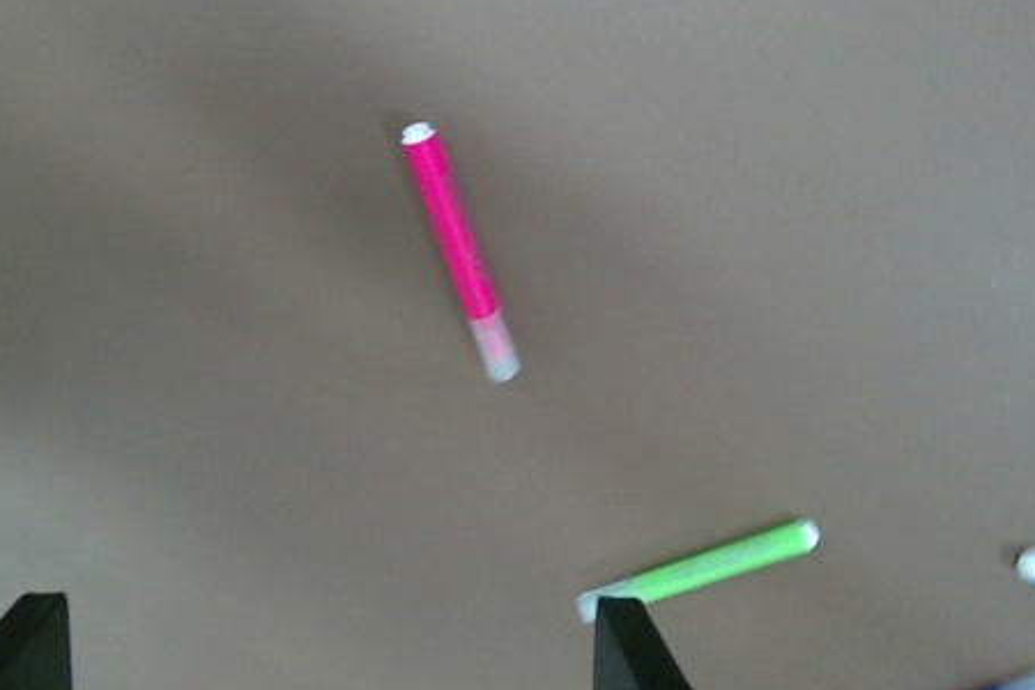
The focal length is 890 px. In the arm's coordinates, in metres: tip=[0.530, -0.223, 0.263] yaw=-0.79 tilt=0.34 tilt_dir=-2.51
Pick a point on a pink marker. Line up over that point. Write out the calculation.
Pink marker: at (422, 143)
Going straight down, the gripper lands at: (396, 170)
Offset right in the image ≈ 0.012 m
Offset up in the image ≈ 0.015 m
Image right, in the arm's axes = (cos(yaw), sin(yaw)) = (cos(-0.79), sin(-0.79)) = (0.704, -0.710)
Image up, in the arm's axes = (-sin(yaw), cos(yaw)) = (0.710, 0.704)
Move = offset right × image right + offset up × image up = 0.012 × (0.704, -0.710) + 0.015 × (0.710, 0.704) = (0.019, 0.002) m
New position = tip + move = (0.530, -0.223) + (0.019, 0.002) = (0.549, -0.221) m
Length of the move = √(0.019² + 0.002²) = 0.019 m
Lined up already (within 0.02 m)? 0.019 < 0.02, so yes
